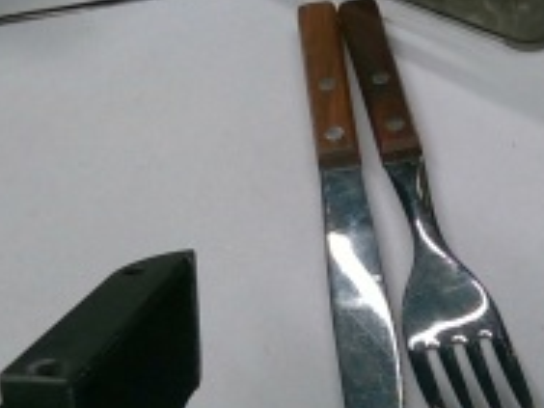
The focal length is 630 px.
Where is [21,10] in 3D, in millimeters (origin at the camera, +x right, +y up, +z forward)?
(-124, 97, 344)

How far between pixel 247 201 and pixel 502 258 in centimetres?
8.0

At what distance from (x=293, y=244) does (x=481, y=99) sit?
0.085m

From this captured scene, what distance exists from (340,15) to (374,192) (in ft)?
0.307

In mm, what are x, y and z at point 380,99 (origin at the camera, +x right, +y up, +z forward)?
(36, 34, 206)

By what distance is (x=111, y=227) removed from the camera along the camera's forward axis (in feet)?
0.671

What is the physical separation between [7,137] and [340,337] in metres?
0.167

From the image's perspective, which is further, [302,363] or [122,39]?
[122,39]

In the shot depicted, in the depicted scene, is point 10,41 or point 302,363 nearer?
point 302,363

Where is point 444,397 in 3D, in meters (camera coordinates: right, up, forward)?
(0.038, -0.043, 0.134)

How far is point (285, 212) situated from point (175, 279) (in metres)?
0.106

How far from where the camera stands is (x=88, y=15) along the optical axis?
0.323 meters

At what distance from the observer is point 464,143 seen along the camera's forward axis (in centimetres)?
19.5

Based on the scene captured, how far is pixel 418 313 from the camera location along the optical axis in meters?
0.151

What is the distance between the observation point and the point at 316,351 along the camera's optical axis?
15.2 cm

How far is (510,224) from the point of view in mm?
166

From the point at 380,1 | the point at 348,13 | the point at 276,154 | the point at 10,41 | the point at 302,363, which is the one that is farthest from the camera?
the point at 10,41

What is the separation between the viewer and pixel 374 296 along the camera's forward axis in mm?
157

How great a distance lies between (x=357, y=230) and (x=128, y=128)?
10.7cm

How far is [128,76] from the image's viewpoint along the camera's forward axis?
271 mm

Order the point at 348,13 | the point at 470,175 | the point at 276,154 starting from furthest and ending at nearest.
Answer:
1. the point at 348,13
2. the point at 276,154
3. the point at 470,175

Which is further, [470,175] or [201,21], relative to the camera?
[201,21]

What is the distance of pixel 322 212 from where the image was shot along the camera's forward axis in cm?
18.4
